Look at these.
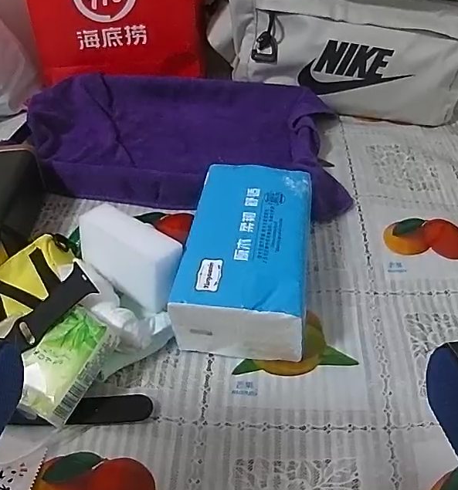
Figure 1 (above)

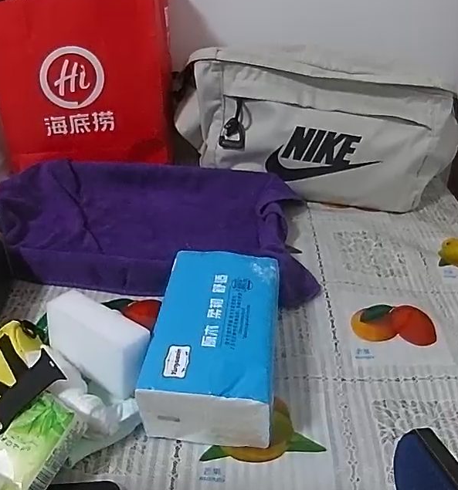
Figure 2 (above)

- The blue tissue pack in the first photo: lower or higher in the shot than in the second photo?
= higher
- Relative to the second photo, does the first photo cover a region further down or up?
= down
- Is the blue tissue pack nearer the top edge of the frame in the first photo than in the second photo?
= yes
